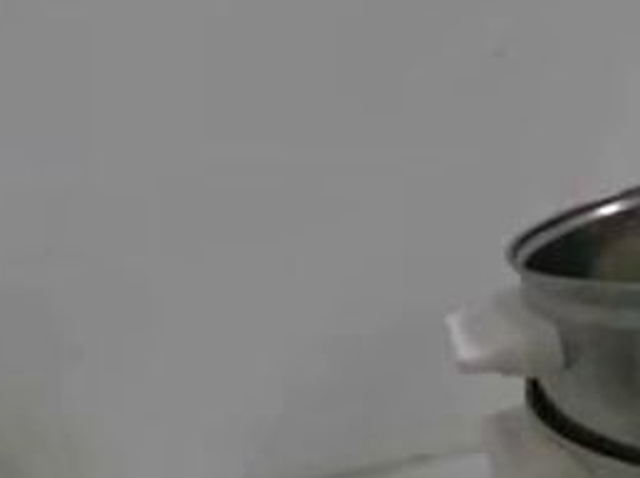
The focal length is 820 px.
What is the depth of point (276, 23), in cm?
64.6
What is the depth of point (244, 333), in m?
0.705
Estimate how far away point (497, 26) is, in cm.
64.8
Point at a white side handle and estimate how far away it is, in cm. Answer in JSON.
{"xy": [502, 338], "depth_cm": 35.7}
